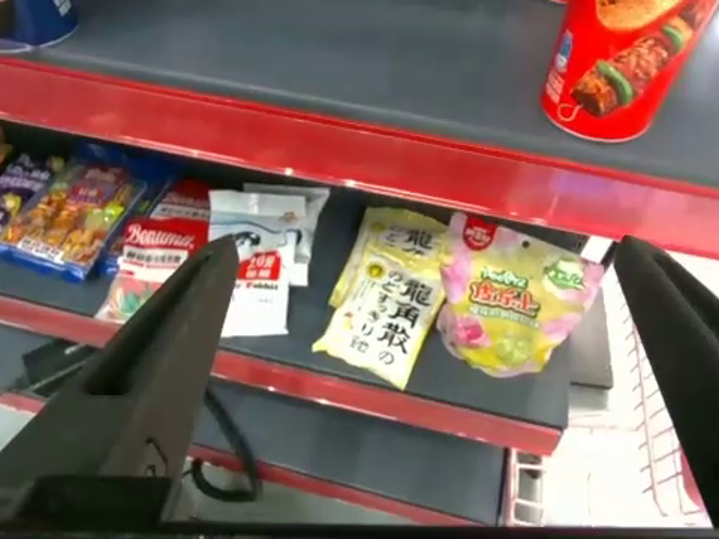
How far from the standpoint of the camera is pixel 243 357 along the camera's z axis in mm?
660

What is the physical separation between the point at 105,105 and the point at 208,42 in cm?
7.8

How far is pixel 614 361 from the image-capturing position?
1.14m

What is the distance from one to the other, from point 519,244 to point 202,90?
35.3cm

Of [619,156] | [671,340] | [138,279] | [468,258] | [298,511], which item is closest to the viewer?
[671,340]

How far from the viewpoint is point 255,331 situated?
26.11 inches

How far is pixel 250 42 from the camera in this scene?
13.12 inches

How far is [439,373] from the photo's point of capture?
63.4 centimetres

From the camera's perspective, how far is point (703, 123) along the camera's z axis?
27.9cm

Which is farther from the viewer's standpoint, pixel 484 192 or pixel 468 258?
pixel 468 258

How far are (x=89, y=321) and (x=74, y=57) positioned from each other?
1.541 feet

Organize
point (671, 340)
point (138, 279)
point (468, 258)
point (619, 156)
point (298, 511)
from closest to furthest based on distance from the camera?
point (671, 340) → point (619, 156) → point (468, 258) → point (138, 279) → point (298, 511)

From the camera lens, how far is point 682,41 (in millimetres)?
221

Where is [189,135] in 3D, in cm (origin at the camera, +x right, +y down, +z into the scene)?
(-10.8, -8.6, 31.9)

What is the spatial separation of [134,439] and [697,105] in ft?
1.14

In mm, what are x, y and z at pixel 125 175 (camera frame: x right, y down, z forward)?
(-371, -149, 798)

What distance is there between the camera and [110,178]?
795mm

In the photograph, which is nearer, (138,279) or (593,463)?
(138,279)

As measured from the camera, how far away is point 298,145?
0.30 meters

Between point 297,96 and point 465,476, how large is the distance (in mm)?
848

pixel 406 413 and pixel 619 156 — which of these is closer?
pixel 619 156

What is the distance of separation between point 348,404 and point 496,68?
0.47 m

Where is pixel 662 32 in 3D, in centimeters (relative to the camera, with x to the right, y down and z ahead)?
(14.0, -11.0, 21.8)
